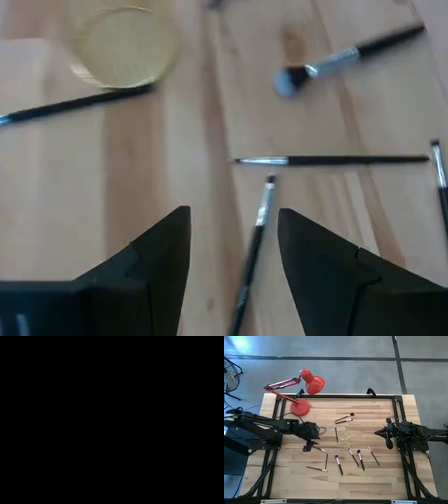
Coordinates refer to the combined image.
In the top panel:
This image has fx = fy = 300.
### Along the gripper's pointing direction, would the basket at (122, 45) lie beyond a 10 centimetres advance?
yes

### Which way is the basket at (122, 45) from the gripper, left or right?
left

